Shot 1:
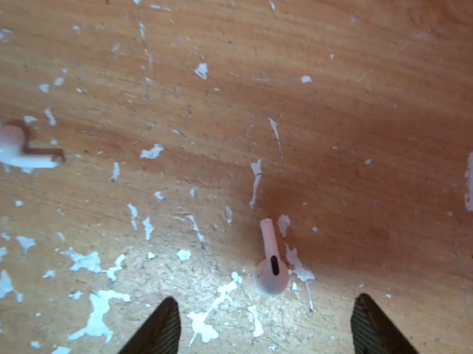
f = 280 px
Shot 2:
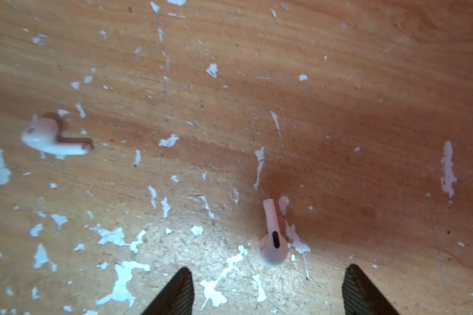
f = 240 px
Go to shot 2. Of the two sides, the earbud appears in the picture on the left.
